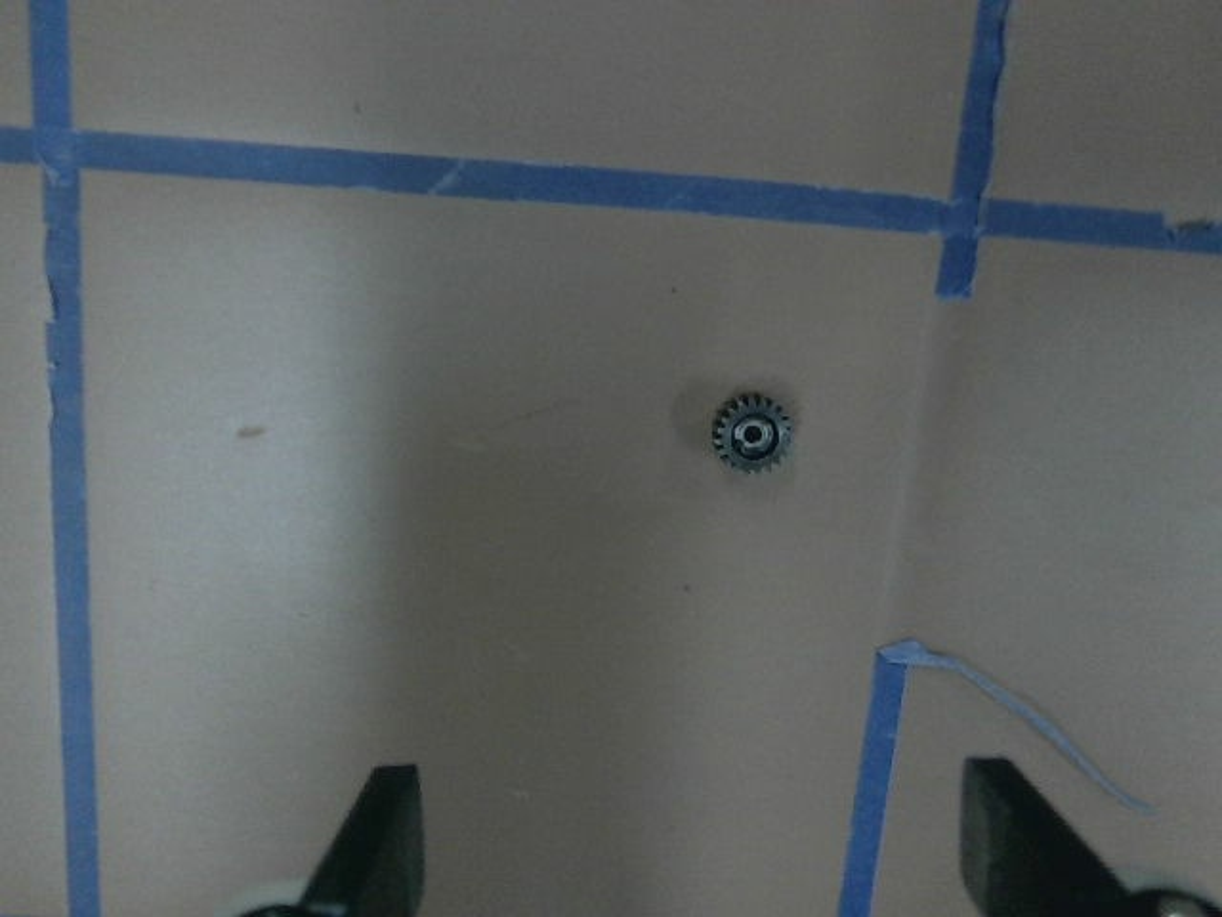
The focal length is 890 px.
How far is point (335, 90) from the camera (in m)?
0.23
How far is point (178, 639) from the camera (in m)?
0.26
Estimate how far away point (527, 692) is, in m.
0.27
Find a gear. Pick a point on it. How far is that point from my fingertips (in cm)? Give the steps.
Where the fingertips would meet: pixel (684, 779), depth ≈ 16.0 cm
Gear: pixel (753, 428), depth ≈ 24.7 cm
Ahead = object depth − fingertip depth = 24.7 − 16.0 = 8.7 cm
Right of the fingertips ≈ 2.6 cm
Down from the fingertips ≈ -6.7 cm
Total distance = √(ahead² + right² + down²) = √(8.7² + 2.6² + (-6.7)²) = 11.3 cm
